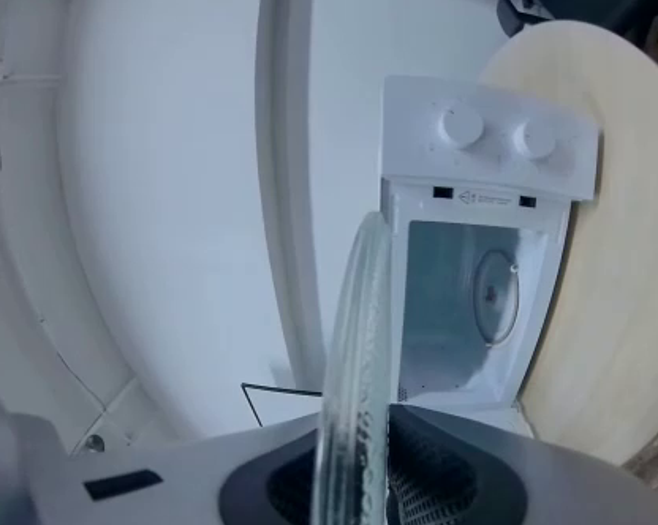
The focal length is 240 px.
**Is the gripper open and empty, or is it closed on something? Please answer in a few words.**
Closed on a glass plate

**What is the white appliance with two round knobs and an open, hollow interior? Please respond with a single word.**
Microwave

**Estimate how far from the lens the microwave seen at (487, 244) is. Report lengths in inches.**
15.3 inches

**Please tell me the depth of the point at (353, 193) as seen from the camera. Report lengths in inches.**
38.7 inches

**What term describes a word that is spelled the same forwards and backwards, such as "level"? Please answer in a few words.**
A palindrome

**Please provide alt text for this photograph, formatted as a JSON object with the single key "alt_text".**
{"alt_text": "A gripper holds a clear glass plate edge-on in front of an open white microwave with two round knobs."}

